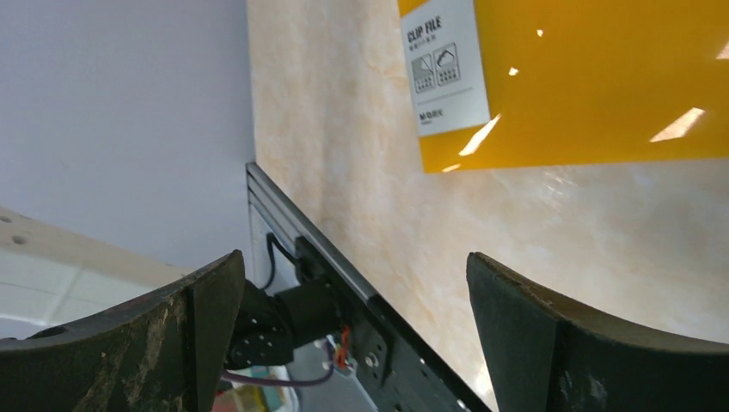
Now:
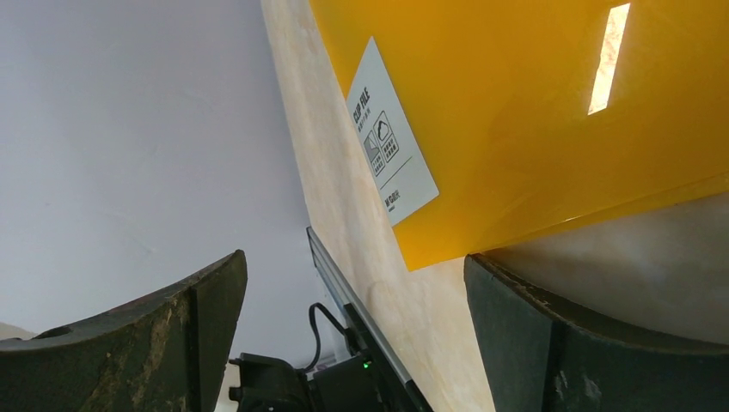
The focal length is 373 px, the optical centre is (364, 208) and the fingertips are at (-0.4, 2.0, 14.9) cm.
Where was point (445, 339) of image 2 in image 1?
[437, 249]
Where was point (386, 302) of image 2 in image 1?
[364, 227]
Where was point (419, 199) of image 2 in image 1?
[464, 122]
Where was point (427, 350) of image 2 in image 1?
[409, 263]
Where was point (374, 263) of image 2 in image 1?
[357, 194]
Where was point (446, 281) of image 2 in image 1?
[456, 201]
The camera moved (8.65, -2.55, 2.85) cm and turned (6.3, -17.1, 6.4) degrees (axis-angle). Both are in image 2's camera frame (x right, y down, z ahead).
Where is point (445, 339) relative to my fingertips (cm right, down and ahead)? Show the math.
Same point in image 1: (437, 249)
Lens distortion: small
Without the rotation = (437, 249) rotated by (-6.3, 17.1, -6.4) degrees = (574, 282)
Disparity in x = 574 − 445 = 129 px
Pixels from centre = 574 − 364 = 210 px
Depth = (focal length × move right − pixels from centre × move ahead) ÷ disparity = (373 × 8.65 − 210 × 2.85) ÷ 129 = (3226.45 − 598.5) ÷ 129 = 2627.95 ÷ 129 = 20.4 cm
Right of the camera = (x − centre x) × depth ÷ focal length = (445 − 364) × 20.4 ÷ 373 = 4.4 cm
Down from the camera = (y − centre y) × depth ÷ focal length = (339 − 208) × 20.4 ÷ 373 = 7.2 cm
Offset = (right, down, depth) − fingertips = (4.4, 7.2, 20.4) − (-0.4, 2.0, 14.9) = (4.8, 5.2, 5.5) cm
If I closed now, would that point be between the fingertips? no
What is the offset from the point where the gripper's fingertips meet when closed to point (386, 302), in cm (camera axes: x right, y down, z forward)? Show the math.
Same point in image 1: (364, 227)
Lens distortion: small
Without the rotation = (364, 227) rotated by (-6.3, 17.1, -6.4) degrees = (484, 264)
Disparity in x = 484 − 386 = 98 px
Pixels from centre = 484 − 364 = 120 px
Depth = (focal length × move right − pixels from centre × move ahead) ÷ disparity = (373 × 8.65 − 120 × 2.85) ÷ 98 = (3226.45 − 342) ÷ 98 = 2884.45 ÷ 98 = 29.4 cm
Right of the camera = (x − centre x) × depth ÷ focal length = (386 − 364) × 29.4 ÷ 373 = 1.7 cm
Down from the camera = (y − centre y) × depth ÷ focal length = (302 − 208) × 29.4 ÷ 373 = 7.4 cm
Offset = (right, down, depth) − fingertips = (1.7, 7.4, 29.4) − (-0.4, 2.0, 14.9) = (2.1, 5.4, 14.5) cm
If I closed now, would that point be between the fingertips? no
